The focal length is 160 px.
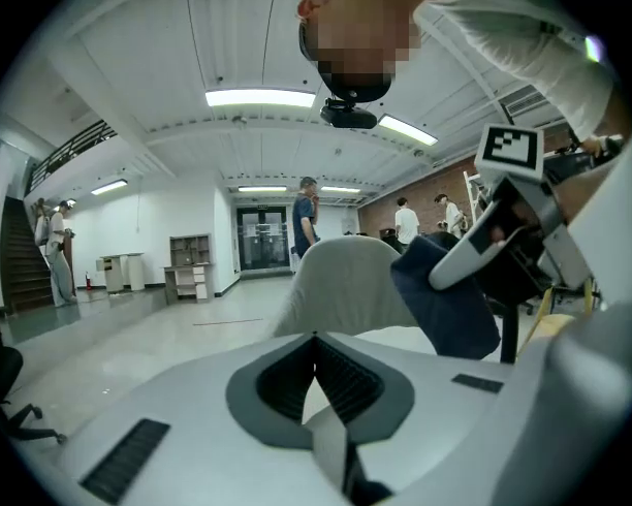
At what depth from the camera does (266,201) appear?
15.043 ft

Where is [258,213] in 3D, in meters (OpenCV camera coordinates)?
(-1.777, -1.245, 4.579)

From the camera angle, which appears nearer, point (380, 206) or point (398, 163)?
point (398, 163)

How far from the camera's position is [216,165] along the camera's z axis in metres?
2.859

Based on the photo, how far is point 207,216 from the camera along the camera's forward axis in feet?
9.000

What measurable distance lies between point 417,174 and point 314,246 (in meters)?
4.623

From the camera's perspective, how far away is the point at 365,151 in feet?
9.794

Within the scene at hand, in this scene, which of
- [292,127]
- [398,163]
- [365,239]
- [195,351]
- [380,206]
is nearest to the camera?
[365,239]

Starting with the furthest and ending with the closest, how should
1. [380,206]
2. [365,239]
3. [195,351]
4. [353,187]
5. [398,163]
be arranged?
[380,206], [353,187], [398,163], [195,351], [365,239]

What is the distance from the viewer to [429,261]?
0.157m

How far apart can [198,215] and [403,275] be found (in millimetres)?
3633

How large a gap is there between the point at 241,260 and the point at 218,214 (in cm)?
168.6

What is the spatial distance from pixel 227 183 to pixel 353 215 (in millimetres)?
3931

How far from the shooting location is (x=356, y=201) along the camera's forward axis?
5.159 meters

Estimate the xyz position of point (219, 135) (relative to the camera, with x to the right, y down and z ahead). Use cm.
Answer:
(-163.7, -202.7, 202.4)

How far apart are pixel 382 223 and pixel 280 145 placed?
3.930 meters

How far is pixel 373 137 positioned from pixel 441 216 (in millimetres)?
2382

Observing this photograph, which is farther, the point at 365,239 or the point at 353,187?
the point at 353,187

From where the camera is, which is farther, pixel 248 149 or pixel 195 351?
pixel 248 149

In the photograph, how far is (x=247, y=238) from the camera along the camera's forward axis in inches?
174.18

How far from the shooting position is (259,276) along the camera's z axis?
14.651ft

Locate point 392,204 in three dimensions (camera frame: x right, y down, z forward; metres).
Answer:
(2.402, -1.501, 4.483)

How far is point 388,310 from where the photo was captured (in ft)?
1.268
